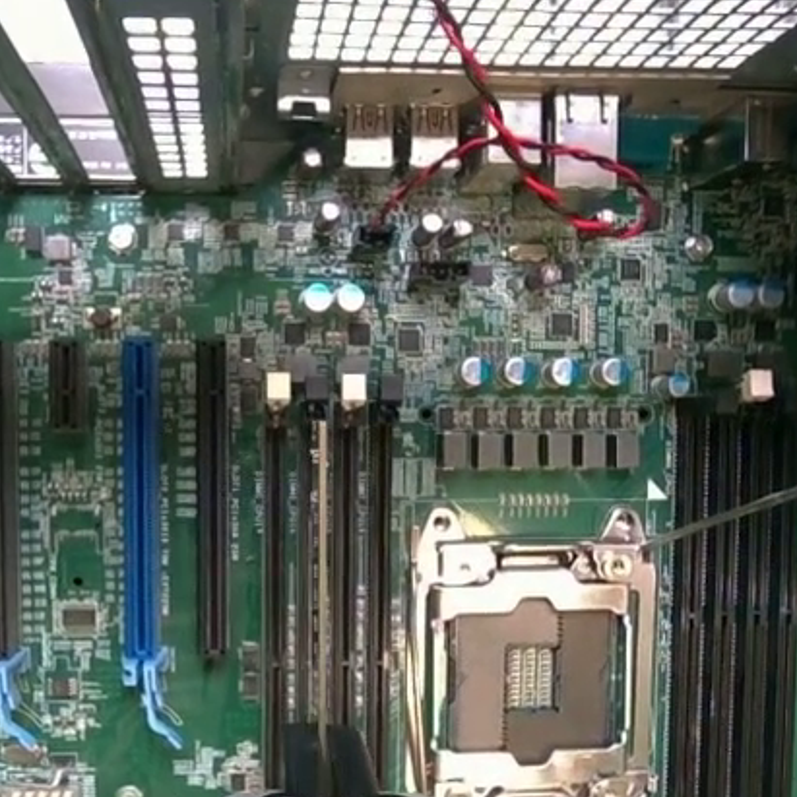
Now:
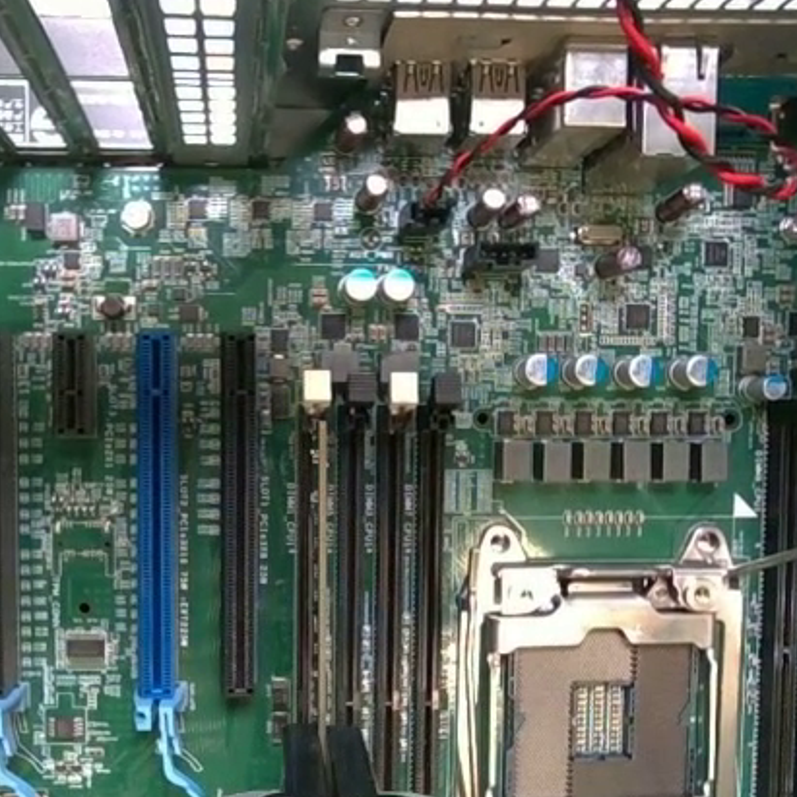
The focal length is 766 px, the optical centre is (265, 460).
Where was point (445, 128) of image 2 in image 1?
[388, 162]
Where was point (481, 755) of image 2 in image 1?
[427, 709]
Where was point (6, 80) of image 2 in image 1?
[5, 118]
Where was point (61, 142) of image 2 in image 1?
[54, 173]
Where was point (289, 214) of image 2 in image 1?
[256, 235]
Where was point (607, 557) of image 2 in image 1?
[536, 535]
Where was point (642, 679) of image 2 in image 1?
[568, 642]
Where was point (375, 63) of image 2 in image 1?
[326, 108]
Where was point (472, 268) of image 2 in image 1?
[415, 282]
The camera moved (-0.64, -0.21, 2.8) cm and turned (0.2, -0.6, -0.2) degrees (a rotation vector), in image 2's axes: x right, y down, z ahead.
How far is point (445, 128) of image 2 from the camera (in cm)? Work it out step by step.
In image 1: (388, 162)
Lens distortion: small
Without the rotation = (388, 162) rotated by (-0.2, 0.6, 0.2) degrees = (397, 165)
Shift in x = 397 - 445 = -48 px
Pixels from centre = 397 - 265 = 132 px
Depth = (focal length × move right - pixels from centre × move ahead) / shift = (766 × (-0.64) - 132 × 2.8) / (-48) = (-490.24 - 369.6) / (-48) = -859.84 / (-48) = 17.9 cm
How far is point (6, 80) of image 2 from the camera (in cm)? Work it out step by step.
In image 1: (5, 118)
Lens distortion: small
Without the rotation = (5, 118) rotated by (-0.2, 0.6, 0.2) degrees = (15, 121)
Shift in y = 121 - 80 = 41 px
Pixels from centre = 121 - 460 = -339 px
Depth = (focal length × move down - pixels from centre × move ahead) / shift = (766 × (-0.21) - (-339) × 2.8) / 41 = (-160.86 - (-949.2)) / 41 = 788.34 / 41 = 19.2 cm
